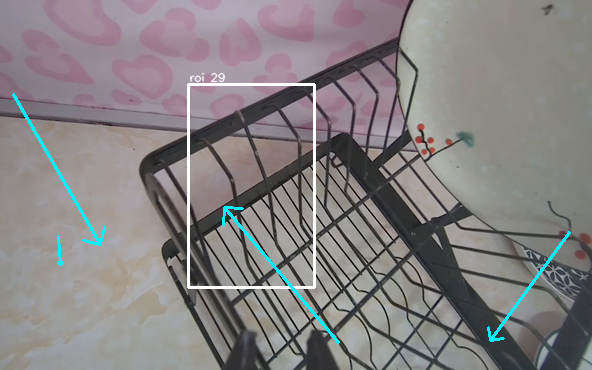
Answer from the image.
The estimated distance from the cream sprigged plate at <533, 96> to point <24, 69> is 518 mm.
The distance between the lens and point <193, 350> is 328 mm.
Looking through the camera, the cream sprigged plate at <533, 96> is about 182 mm away.
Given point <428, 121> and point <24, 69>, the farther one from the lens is point <24, 69>.
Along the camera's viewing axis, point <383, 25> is 356 mm out.
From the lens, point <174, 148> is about 147 mm away.
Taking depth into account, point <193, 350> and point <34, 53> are 375 mm apart.
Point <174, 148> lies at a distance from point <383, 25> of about 311 mm.
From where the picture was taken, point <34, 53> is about 334 mm away.
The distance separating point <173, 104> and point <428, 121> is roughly 352 mm.
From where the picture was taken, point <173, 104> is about 432 mm away.
